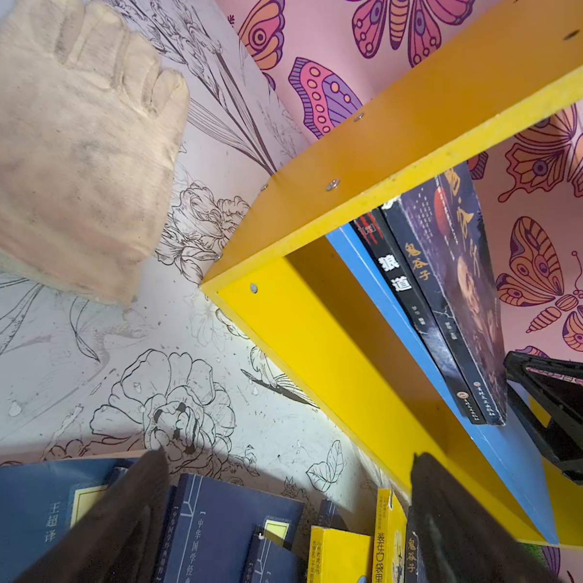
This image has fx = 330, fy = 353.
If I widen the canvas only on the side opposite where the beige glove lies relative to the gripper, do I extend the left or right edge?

right

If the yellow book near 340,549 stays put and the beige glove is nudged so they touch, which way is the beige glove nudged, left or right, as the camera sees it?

right

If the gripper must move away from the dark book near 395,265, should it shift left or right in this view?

left

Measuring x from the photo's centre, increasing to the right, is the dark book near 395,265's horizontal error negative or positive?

positive

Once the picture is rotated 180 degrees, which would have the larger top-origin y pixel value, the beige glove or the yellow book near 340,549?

the beige glove

